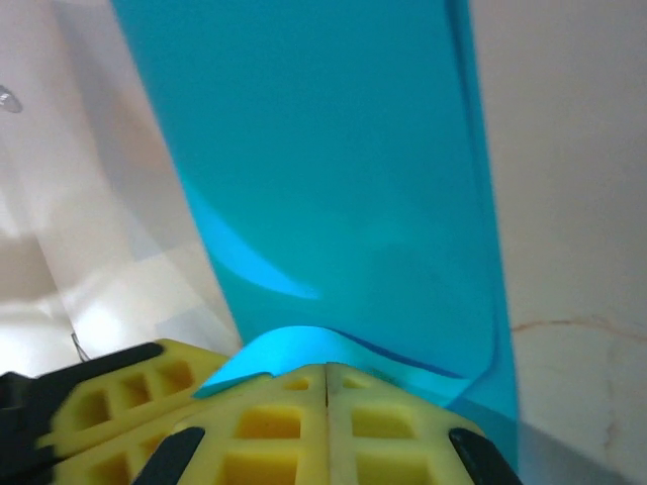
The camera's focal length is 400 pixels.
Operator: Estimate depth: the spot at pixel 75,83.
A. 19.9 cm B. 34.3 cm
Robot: A
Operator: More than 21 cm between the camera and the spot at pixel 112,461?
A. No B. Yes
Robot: A
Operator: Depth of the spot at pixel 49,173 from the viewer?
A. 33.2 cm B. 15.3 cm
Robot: A
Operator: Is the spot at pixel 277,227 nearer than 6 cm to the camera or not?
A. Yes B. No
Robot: B
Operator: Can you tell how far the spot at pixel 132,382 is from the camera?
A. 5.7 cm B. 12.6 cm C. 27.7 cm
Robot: B
